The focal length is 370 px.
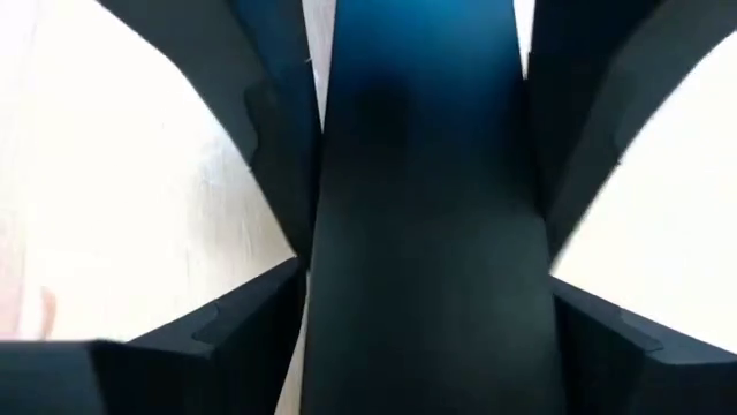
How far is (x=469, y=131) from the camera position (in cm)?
8.5

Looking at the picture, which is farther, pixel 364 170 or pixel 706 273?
pixel 706 273

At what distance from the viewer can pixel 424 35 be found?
92 millimetres

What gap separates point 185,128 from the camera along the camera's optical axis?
0.464 feet

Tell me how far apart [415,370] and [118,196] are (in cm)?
11.8

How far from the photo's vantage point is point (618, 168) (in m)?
0.159

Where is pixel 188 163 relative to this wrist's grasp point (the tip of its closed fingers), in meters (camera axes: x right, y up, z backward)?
(-0.078, 0.037, -0.027)

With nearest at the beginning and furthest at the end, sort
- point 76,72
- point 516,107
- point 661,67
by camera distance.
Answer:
point 661,67, point 516,107, point 76,72

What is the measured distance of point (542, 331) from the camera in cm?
7.3

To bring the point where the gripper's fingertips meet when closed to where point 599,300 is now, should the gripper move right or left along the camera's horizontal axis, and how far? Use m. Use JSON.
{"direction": "right", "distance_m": 0.038}

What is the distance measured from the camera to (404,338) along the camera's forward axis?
72 millimetres

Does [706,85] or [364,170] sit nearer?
[364,170]

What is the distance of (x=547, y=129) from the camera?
0.261 feet

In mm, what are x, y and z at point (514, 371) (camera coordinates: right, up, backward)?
(27, -31, -71)

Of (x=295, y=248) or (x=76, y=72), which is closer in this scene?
(x=295, y=248)

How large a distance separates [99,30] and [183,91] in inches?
1.85

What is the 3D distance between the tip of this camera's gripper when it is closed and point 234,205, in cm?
6.7

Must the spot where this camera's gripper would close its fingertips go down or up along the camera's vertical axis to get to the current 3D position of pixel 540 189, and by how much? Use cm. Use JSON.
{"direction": "up", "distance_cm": 2.4}

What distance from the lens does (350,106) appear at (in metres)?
0.086

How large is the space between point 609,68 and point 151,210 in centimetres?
13.6

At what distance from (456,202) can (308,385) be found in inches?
1.84

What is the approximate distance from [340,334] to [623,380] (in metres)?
0.049

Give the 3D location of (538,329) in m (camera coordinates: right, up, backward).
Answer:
(0.033, -0.023, -0.073)

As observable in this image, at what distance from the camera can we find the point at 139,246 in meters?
0.124

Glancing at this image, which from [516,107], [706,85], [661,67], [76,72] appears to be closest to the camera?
[661,67]

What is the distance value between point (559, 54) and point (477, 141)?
23 millimetres

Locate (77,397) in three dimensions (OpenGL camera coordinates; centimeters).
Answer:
(-2.8, -1.8, -3.6)
